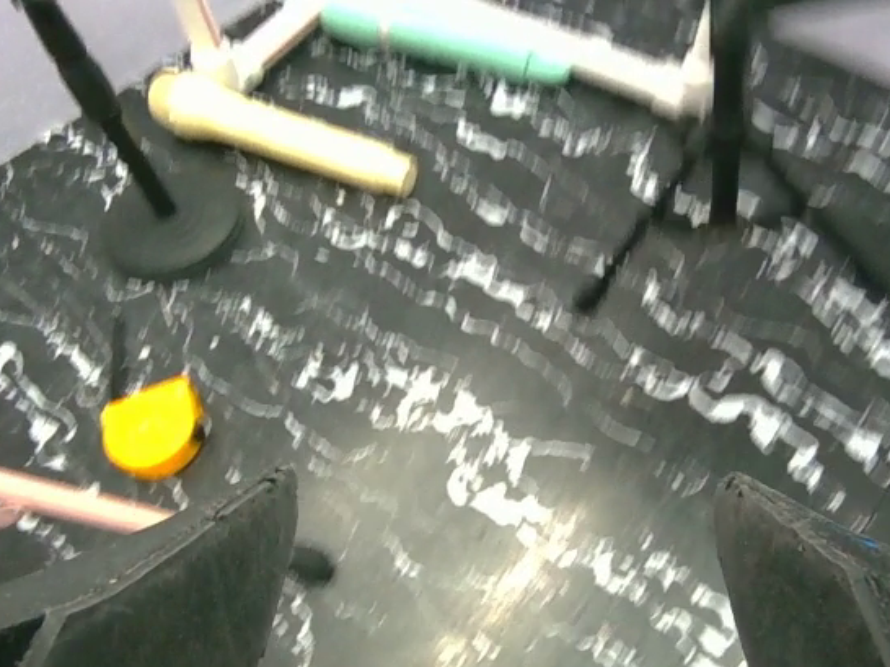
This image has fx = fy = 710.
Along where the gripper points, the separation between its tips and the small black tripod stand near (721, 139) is 23 cm.
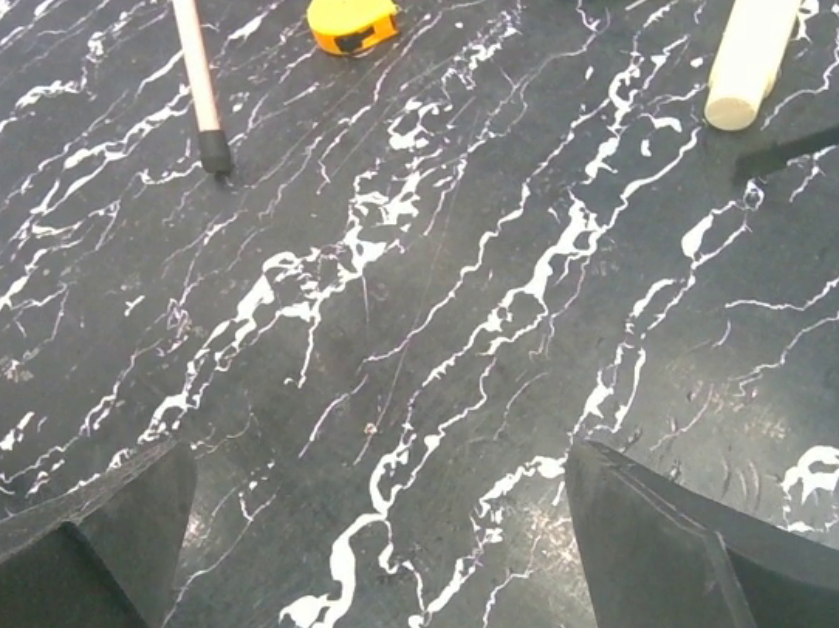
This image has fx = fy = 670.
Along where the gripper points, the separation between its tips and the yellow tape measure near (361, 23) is 38 cm.
